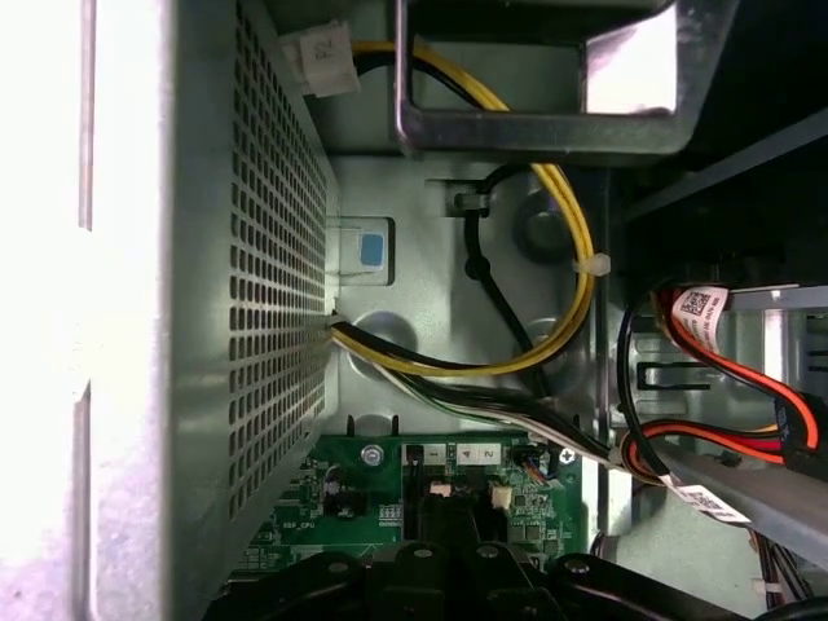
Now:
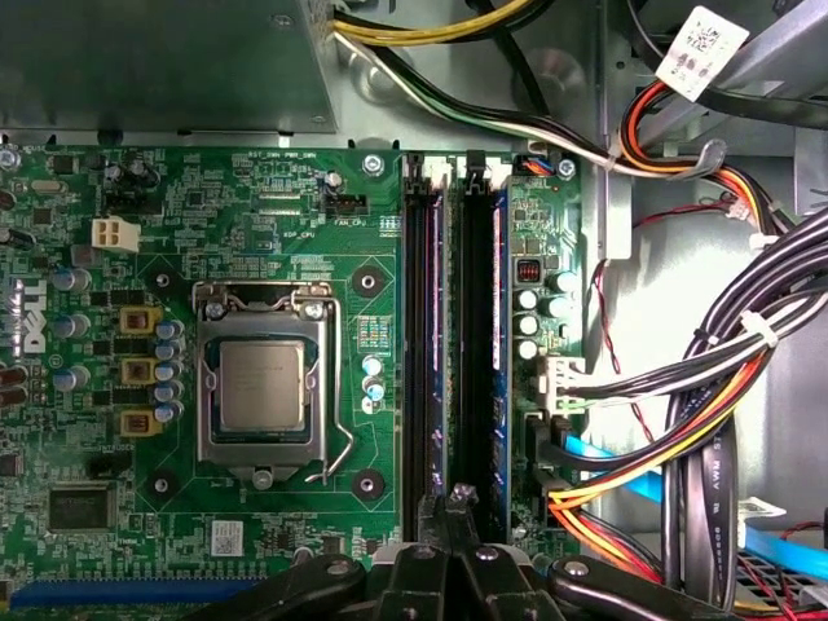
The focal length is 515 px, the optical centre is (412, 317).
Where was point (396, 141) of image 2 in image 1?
[395, 418]
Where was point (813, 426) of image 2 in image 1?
out of view
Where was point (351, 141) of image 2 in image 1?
[350, 418]
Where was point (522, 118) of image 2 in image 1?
[523, 405]
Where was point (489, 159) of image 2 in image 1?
[489, 446]
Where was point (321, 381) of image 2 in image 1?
out of view
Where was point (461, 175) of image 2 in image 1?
[461, 465]
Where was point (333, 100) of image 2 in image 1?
[332, 411]
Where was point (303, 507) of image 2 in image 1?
out of view
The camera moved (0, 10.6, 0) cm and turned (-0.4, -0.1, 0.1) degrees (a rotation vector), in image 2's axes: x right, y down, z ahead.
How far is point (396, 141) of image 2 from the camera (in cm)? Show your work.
Match in image 1: (395, 418)
Lens distortion: small
With the camera's turn undone = (395, 418) rotated by (0.4, 0.1, -0.1) degrees = (396, 414)
Shift in y = 414 − 141 = 273 px
Pixels from centre = 414 − 317 = 97 px
Depth = (focal length × move down − pixels from centre × move ahead) / shift = (515 × 10.6 − 97 × 0) / 273 = (5459 − 0) / 273 = 5459 / 273 = 20.0 cm
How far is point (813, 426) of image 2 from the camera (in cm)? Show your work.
Match in image 1: out of view, so can't triangulate
Estimated depth ≈ 21.6 cm
